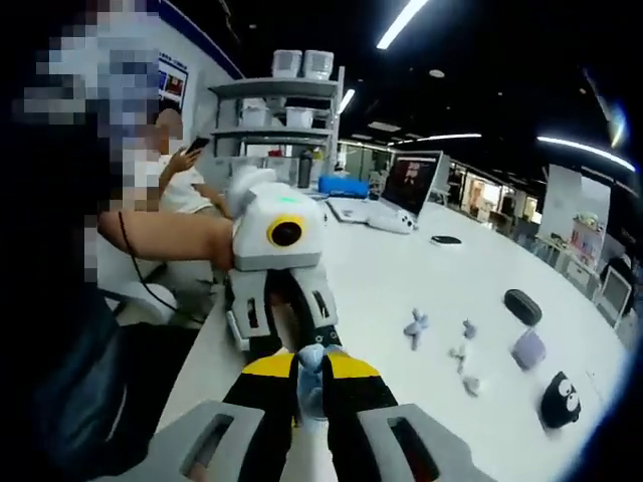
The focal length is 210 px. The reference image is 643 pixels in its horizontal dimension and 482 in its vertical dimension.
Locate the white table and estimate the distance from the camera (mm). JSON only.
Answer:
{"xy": [392, 271], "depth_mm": 335}

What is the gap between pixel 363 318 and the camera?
0.226 m

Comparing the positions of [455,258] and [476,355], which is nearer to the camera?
[476,355]

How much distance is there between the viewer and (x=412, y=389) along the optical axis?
0.140 meters

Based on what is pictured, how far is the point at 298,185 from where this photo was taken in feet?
4.079

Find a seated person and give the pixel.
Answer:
(171, 171)

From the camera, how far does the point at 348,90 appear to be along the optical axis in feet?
10.350

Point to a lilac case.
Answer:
(529, 349)

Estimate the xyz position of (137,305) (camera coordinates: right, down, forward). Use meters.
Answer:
(-0.364, 0.107, 0.314)

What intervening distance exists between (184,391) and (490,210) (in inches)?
232.04

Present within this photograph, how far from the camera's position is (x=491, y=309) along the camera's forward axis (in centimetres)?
23.8

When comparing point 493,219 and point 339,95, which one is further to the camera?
point 493,219

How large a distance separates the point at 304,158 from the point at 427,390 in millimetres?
1252

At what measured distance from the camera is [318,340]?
147mm

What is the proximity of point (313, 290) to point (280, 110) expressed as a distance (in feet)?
11.592

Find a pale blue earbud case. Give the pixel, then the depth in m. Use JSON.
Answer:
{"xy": [310, 374], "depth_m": 0.112}

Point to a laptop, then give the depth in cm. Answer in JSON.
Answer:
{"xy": [408, 186], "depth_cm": 65.7}

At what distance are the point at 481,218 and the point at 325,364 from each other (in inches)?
229.33

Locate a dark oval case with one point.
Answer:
(522,306)

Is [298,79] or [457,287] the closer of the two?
[457,287]

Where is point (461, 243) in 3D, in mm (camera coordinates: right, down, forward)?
(453, -32, 535)

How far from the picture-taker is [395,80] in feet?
7.773

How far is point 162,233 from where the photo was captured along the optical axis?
0.241 m
